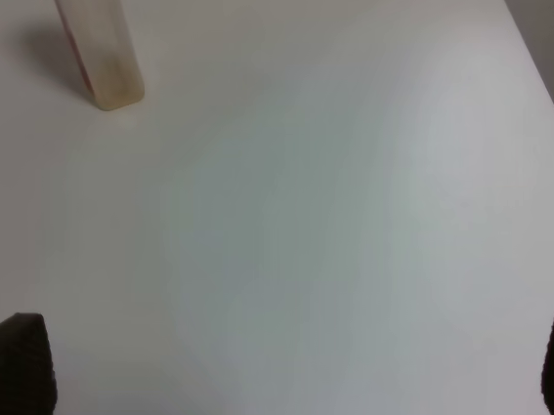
Q: How far into the scene is the spot at pixel (214, 208), counting from the camera? (Unit: centimetres)
A: 44.7 cm
Q: How far apart are the spot at pixel (476, 155) and the spot at pixel (395, 318) in real space, point to point? (Unit: centimetres)
A: 17.2 cm
Q: Compute the depth of the spot at pixel (226, 302) in camera coordinates. (Unit: centimetres)
A: 40.0 cm
Q: Estimate the camera's range to the spot at pixel (401, 134). (Unit: centimetres)
A: 50.0 cm
Q: nearer the camera? the spot at pixel (476, 155) or the spot at pixel (395, 318)
A: the spot at pixel (395, 318)
Q: The spot at pixel (358, 313) is how far from the camera? (Unit: centimetres)
A: 39.7 cm
Q: How far from the camera would you say the spot at pixel (442, 328) is? (Unit: centimetres)
A: 39.2 cm
Q: Q: distance between the spot at pixel (226, 302) and the spot at pixel (214, 208)? (Unit: centimetres)
A: 8.1 cm
